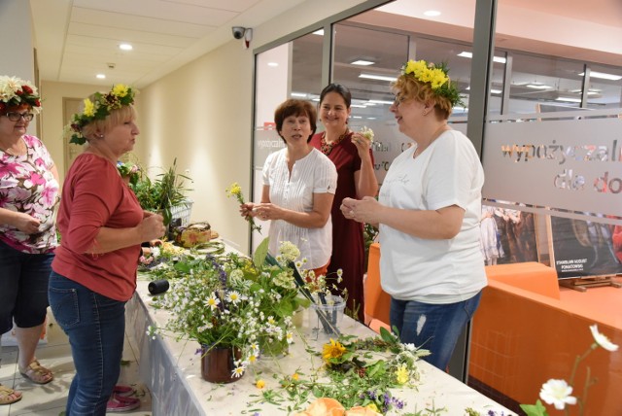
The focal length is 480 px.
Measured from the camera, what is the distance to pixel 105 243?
64.6 inches

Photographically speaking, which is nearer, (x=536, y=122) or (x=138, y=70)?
(x=536, y=122)

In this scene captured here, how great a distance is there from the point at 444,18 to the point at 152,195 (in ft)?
7.04

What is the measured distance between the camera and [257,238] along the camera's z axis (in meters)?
5.24

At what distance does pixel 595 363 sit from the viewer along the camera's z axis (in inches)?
79.0

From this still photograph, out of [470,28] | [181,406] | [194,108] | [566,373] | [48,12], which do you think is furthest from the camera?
[194,108]

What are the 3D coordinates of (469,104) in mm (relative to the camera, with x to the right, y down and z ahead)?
(826, -538, 2482)

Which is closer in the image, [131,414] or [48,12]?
[131,414]

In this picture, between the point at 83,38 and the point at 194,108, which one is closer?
the point at 83,38

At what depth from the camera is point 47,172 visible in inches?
106

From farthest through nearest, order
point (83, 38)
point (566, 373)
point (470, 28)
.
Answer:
point (83, 38) > point (470, 28) > point (566, 373)

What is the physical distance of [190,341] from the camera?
156 cm

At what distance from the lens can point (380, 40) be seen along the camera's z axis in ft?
11.3

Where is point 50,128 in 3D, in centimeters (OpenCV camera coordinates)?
(-624, -189, 1142)

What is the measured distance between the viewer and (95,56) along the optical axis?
7.35 metres

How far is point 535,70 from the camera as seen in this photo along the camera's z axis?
231 centimetres

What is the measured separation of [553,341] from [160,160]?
29.4 ft

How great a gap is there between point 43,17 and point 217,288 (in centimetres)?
501

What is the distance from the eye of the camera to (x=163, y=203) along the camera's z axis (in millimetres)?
3088

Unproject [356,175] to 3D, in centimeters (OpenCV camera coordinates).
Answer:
(25, -18, 268)

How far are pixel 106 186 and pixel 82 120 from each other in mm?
296

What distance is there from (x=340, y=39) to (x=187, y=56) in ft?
13.3

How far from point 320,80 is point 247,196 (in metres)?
1.74
